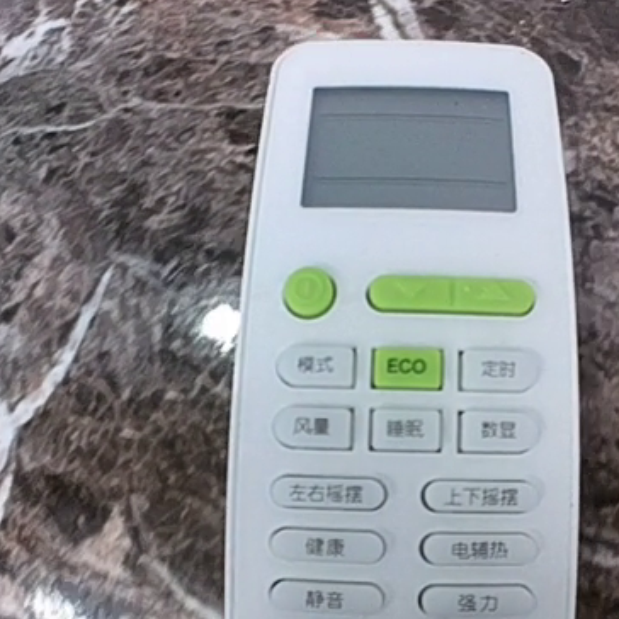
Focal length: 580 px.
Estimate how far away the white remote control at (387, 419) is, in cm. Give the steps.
Real size: about 5.4 cm
Opposite edges: (232, 419), (577, 419)
Apparent size = 577 - 232 = 345 px
Distance = focal length * real size / apparent size = 580 * 5.4 / 345 = 9.1 cm
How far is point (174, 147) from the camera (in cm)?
12.1
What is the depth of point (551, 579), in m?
0.084
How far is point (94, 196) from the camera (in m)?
0.122
